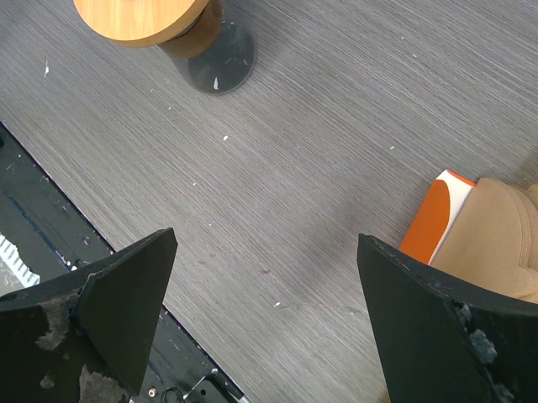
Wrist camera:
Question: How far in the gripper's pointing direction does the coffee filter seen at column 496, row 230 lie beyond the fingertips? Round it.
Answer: 2 in

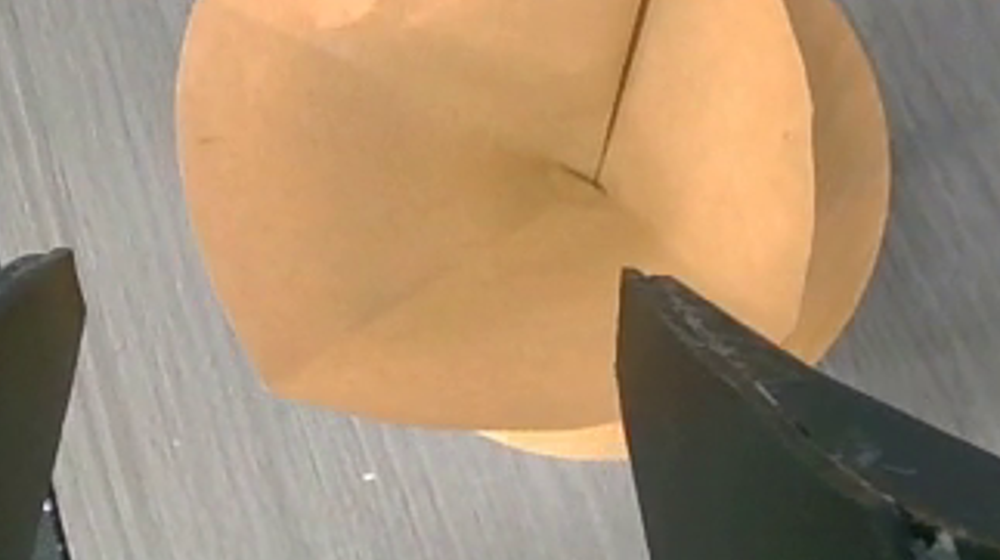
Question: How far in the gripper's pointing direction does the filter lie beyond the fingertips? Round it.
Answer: 3 in

